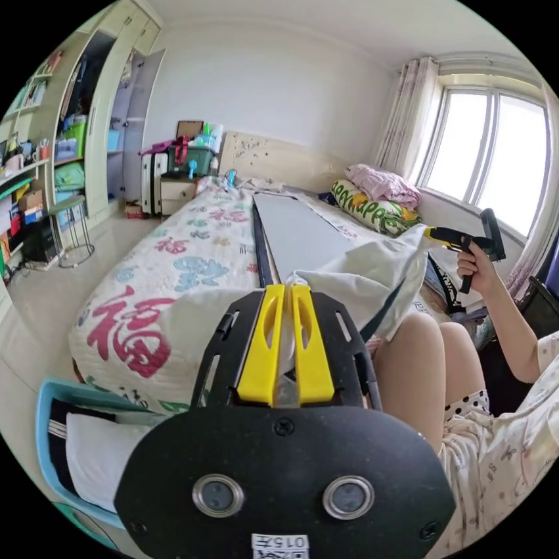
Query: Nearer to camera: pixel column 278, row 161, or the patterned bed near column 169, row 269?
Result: The patterned bed near column 169, row 269
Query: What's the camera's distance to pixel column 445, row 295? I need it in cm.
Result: 100.7 cm
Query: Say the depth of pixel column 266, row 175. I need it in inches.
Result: 135.6 in
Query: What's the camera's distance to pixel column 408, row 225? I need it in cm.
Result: 235.7 cm
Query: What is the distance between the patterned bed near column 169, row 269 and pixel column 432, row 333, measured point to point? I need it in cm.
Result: 102.5 cm
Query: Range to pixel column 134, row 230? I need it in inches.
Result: 102.1 in
